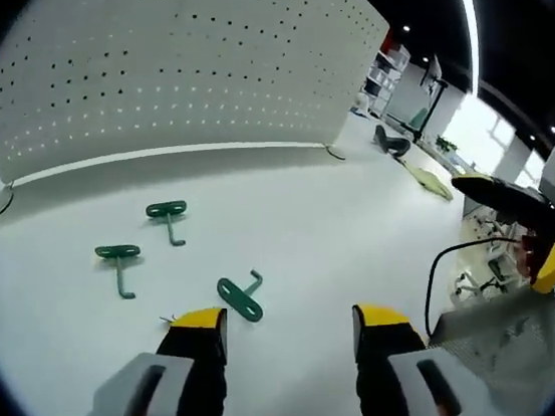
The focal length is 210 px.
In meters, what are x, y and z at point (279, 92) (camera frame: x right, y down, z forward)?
(0.002, -0.197, 0.328)

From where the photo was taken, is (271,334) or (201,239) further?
(201,239)

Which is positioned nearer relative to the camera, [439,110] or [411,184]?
[411,184]

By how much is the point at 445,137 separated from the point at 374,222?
207.10 inches

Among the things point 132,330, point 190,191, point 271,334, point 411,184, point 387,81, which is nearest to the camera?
point 132,330

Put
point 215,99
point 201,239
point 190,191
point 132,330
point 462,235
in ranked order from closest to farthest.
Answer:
1. point 132,330
2. point 201,239
3. point 190,191
4. point 215,99
5. point 462,235

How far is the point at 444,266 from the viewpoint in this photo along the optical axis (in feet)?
0.986

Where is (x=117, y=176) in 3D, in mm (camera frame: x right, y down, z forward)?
(-210, -41, 219)

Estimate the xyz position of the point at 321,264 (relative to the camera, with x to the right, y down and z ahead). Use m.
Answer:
(0.048, 0.063, 0.225)

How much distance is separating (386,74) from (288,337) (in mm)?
4700

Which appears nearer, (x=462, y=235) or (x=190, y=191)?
(x=190, y=191)

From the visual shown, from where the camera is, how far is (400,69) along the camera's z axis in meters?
3.267

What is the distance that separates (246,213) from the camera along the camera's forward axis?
0.249 metres

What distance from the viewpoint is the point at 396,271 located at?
0.252 metres

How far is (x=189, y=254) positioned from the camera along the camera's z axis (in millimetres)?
183

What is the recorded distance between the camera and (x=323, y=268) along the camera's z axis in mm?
221

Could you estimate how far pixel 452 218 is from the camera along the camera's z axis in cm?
51.3

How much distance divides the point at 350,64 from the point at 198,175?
1.219 ft

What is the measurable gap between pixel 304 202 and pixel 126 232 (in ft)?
0.761

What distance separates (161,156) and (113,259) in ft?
0.598

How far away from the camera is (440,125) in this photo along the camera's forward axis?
362.2 centimetres

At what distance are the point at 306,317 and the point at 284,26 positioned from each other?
376 mm

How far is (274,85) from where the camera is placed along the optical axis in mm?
312
